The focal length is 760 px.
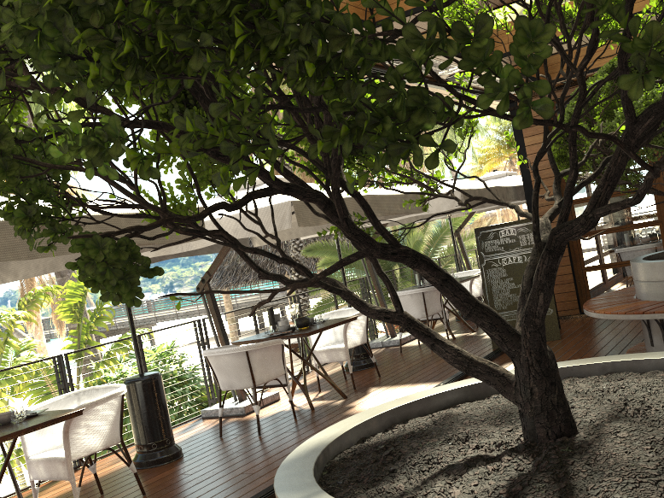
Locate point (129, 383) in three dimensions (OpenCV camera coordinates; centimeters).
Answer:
(-162, 108, 614)

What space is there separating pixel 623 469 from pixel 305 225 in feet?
14.8

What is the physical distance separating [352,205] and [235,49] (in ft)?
18.9

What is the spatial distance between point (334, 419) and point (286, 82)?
5886 mm

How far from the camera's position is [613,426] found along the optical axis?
71.9 inches

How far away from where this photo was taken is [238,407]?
754cm

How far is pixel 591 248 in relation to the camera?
32.0ft

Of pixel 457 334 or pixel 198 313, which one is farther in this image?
pixel 198 313

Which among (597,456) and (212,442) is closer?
(597,456)

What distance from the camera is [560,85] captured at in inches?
374

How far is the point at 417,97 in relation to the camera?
831 mm

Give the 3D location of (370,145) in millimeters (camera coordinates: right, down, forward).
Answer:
(46, -120, 884)

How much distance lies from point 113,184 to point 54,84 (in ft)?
1.77

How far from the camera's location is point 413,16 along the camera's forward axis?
215 inches

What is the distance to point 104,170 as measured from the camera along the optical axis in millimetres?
1025

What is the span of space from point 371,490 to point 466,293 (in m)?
0.55

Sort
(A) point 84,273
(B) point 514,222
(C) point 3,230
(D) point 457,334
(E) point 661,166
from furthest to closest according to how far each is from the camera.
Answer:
(D) point 457,334 > (B) point 514,222 > (C) point 3,230 > (A) point 84,273 > (E) point 661,166

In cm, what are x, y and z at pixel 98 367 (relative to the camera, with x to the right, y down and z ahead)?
(-388, 198, 1279)

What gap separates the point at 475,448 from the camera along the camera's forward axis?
1.96m

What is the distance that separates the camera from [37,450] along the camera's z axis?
17.0 ft

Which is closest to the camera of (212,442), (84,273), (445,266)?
(84,273)

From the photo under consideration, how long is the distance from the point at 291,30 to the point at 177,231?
1490 mm

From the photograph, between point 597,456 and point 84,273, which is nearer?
point 84,273
